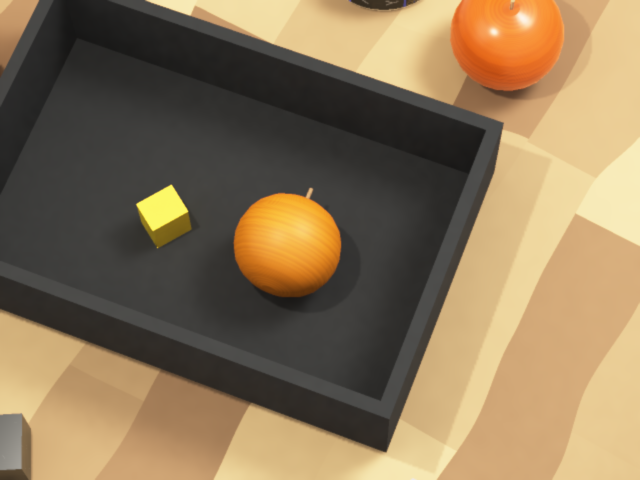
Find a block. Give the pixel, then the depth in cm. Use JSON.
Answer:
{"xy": [164, 216], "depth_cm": 112.8}

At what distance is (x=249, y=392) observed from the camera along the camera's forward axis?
1.10 meters

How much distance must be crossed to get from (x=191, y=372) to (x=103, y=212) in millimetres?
128

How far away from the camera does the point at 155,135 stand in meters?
1.18

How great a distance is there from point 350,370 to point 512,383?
0.330 ft

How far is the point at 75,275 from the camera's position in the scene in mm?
1146

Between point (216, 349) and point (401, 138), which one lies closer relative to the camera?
point (216, 349)

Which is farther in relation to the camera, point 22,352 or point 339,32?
point 339,32

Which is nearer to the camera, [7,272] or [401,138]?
[7,272]

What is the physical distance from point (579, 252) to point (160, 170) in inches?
10.79

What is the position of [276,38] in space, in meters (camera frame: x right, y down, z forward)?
(-0.029, -0.135, 1.210)

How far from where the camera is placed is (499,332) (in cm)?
113.2

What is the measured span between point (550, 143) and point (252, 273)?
223 millimetres

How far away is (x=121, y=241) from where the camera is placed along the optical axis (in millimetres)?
1155

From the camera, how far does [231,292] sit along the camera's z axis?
3.744ft

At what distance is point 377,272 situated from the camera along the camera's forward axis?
3.756ft

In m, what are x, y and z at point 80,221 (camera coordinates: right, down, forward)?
(-0.153, -0.012, 1.160)

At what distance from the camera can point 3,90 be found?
3.657 ft
